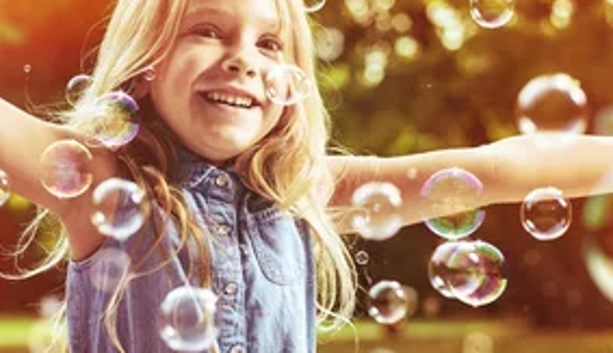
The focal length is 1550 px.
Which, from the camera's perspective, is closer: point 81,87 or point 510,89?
point 81,87

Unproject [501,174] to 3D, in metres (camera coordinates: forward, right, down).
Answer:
(3.21, 0.40, 0.00)

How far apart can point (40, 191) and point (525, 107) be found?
1.53 metres

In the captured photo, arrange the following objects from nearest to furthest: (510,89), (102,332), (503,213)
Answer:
(102,332) < (510,89) < (503,213)

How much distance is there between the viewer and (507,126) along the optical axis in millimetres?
10524

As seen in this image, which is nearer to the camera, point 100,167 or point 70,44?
point 100,167

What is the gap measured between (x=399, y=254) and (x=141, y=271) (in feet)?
32.6

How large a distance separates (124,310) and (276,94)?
1.58 ft

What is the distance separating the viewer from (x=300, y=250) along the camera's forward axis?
9.65 ft

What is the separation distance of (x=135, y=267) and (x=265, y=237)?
0.84 ft

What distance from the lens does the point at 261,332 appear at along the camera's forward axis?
275cm

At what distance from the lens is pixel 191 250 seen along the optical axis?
9.13 feet

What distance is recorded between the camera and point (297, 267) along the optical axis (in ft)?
9.57

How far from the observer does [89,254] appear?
2.84 m

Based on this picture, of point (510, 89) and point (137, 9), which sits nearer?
point (137, 9)

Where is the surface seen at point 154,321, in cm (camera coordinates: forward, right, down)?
(269, -26, 25)

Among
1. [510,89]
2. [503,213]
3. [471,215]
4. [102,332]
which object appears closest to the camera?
[102,332]

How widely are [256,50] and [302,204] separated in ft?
1.04

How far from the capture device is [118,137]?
2861 mm

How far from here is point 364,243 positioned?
440 inches

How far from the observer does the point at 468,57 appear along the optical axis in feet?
33.3

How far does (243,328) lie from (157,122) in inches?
16.9

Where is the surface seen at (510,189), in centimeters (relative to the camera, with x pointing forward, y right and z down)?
(325, 43, 3)
